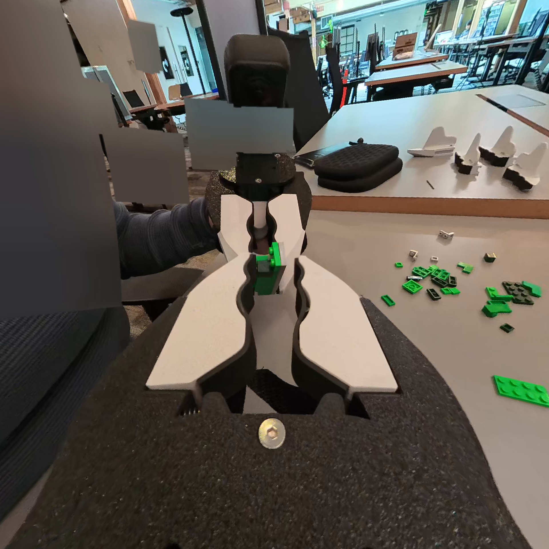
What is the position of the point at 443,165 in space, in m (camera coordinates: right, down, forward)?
(0.352, -0.228, 0.480)

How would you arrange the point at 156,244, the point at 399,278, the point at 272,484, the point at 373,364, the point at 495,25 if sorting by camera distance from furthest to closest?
the point at 495,25 > the point at 156,244 > the point at 399,278 > the point at 373,364 > the point at 272,484

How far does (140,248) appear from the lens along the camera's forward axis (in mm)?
344

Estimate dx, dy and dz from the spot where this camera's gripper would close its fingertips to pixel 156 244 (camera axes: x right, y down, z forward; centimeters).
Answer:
(-17.3, -3.5, 19.5)

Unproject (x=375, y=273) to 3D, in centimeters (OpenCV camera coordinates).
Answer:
(13.8, -0.1, 31.5)

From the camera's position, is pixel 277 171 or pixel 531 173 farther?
pixel 531 173

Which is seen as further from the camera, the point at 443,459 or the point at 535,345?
the point at 535,345

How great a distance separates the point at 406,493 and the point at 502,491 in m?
0.194

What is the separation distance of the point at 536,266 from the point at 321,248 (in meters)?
0.264

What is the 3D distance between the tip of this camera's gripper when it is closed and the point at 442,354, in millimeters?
198

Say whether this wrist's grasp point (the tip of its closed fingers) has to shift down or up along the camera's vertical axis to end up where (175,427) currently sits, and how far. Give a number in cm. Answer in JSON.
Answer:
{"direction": "down", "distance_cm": 4.3}

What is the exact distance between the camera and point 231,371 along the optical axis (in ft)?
0.222

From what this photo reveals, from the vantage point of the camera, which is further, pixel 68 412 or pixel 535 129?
pixel 535 129

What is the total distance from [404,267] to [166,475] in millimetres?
338

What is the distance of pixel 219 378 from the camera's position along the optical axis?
65mm

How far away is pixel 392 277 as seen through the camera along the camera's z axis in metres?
0.304

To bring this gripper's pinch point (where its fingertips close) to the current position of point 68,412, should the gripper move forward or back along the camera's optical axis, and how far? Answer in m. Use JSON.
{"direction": "forward", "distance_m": 0.062}

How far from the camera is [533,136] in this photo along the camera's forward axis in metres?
0.532

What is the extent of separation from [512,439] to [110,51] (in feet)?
24.055

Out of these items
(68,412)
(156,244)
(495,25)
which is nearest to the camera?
(68,412)

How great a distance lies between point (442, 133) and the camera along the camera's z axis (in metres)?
0.500

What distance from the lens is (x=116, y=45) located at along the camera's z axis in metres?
4.589

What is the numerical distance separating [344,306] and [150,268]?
0.362 m

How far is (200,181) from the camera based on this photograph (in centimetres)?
284.9

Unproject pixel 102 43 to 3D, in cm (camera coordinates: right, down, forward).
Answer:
(-344.2, -461.4, 460.2)

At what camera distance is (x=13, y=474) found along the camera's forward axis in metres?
0.173

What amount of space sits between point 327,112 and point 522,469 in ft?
4.089
